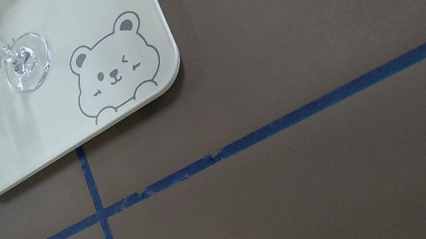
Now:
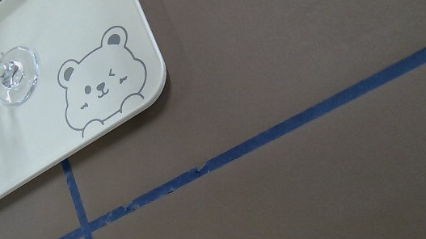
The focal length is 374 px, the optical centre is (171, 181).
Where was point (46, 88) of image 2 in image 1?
[58, 75]
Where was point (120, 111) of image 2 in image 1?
[134, 98]
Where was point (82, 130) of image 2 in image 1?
[95, 117]
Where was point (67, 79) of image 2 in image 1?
[79, 66]
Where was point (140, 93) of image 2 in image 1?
[153, 80]
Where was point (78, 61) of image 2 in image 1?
[91, 48]
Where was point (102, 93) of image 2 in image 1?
[115, 80]
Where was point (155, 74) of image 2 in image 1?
[169, 61]
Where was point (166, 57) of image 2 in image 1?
[180, 44]
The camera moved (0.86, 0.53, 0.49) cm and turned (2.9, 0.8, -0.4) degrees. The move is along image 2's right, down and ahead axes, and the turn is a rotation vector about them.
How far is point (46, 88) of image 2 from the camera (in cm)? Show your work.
Same point in image 1: (58, 75)
Lens distortion: small
Without the rotation = (58, 75) rotated by (-2.9, -0.8, 0.4) degrees = (54, 94)
Shift in x = 54 - 46 = 8 px, too small to triangulate
Estimated depth ≈ 41.2 cm
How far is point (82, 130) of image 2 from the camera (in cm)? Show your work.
Same point in image 1: (95, 117)
Lens distortion: small
Without the rotation = (95, 117) rotated by (-2.9, -0.8, 0.4) degrees = (91, 136)
Shift in x = 91 - 82 = 9 px, too small to triangulate
Estimated depth ≈ 38.3 cm
